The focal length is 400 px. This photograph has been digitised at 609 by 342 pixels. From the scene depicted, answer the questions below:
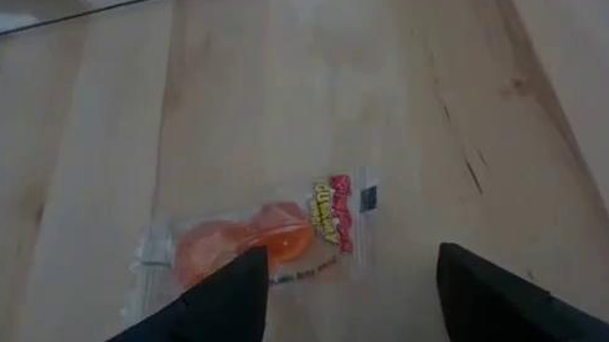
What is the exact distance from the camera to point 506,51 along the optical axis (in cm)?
13.7

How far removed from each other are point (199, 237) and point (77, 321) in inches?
1.83

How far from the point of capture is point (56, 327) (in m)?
0.126

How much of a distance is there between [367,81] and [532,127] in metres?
0.055

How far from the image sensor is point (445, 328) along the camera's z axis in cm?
10.1

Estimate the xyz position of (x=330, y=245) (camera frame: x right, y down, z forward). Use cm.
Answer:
(0.8, 2.2, 11.9)

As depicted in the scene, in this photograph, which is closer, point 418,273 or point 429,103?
point 418,273

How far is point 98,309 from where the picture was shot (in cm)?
12.6

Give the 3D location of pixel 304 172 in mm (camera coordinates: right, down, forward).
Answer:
(0, 1, 132)

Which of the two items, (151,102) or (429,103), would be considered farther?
(151,102)

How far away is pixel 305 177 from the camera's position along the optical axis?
13.1cm

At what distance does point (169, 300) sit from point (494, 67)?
12.9 centimetres

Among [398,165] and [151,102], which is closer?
[398,165]

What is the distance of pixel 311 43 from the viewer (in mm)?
158

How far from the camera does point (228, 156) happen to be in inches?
5.60

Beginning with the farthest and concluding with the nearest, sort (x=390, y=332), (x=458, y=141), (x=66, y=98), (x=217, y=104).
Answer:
(x=66, y=98) → (x=217, y=104) → (x=458, y=141) → (x=390, y=332)

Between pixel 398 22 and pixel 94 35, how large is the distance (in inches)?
5.47

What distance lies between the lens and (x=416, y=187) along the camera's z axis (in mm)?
121

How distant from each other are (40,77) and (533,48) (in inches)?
8.04

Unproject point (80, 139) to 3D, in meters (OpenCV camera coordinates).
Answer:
(-0.090, -0.013, 0.162)

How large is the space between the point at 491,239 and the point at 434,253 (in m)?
0.016

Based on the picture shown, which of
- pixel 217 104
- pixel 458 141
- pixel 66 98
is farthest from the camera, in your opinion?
pixel 66 98

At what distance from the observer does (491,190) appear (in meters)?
0.116
